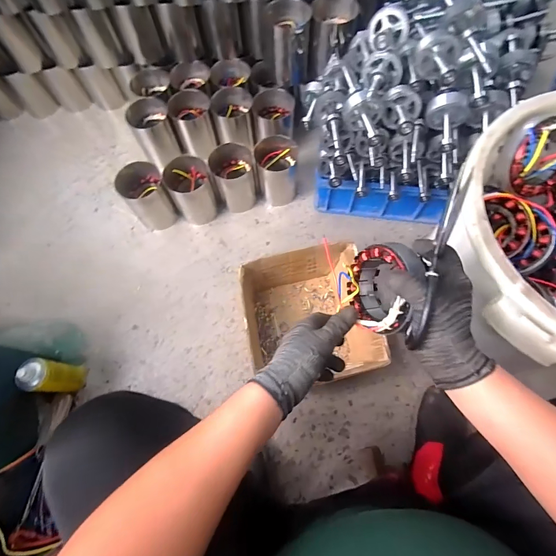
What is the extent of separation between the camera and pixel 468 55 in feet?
1.976

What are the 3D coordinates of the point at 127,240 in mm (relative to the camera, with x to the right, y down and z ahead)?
(-438, -109, 962)

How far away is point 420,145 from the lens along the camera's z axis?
0.745 metres

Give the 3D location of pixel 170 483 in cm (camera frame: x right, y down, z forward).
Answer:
(-9.8, 18.8, 30.2)

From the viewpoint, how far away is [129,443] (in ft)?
1.263

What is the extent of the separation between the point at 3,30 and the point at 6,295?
0.729 metres

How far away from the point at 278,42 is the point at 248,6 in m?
0.144

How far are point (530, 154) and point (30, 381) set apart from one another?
3.162 ft

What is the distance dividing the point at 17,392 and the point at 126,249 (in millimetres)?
433

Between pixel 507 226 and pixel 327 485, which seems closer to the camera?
pixel 507 226

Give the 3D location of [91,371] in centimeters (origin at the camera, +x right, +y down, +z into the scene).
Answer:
(-46.5, 23.2, 82.1)

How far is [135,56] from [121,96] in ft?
0.525

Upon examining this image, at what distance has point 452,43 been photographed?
0.604 meters

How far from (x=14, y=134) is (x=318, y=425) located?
1.376 meters

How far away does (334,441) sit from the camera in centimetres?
76.4

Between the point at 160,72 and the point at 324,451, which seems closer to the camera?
the point at 324,451

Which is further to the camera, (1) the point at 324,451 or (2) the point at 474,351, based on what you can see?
(1) the point at 324,451

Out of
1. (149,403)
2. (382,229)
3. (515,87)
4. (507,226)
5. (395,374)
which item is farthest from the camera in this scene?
(382,229)

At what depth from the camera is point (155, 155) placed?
1.025 metres

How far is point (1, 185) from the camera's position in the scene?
41.67 inches

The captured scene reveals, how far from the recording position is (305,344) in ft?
1.281

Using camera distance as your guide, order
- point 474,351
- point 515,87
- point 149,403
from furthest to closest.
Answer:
1. point 515,87
2. point 149,403
3. point 474,351

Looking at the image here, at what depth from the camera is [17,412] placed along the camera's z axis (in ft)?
2.178
